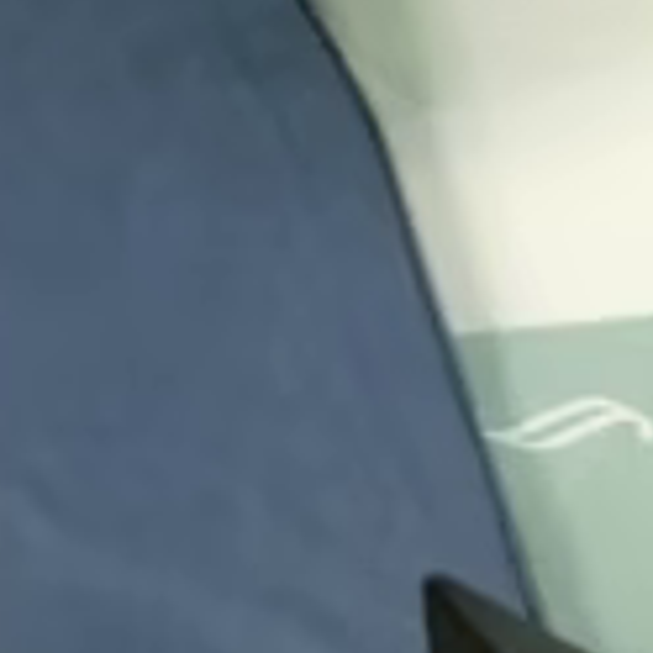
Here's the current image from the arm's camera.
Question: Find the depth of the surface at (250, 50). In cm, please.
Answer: around 22 cm

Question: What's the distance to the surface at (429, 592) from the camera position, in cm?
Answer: around 20 cm

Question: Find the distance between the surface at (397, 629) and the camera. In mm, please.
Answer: around 265 mm

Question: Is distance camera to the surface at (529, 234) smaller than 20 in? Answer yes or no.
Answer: yes

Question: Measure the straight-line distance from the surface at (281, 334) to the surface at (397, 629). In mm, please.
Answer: around 72 mm

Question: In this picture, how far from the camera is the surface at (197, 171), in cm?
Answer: around 24 cm

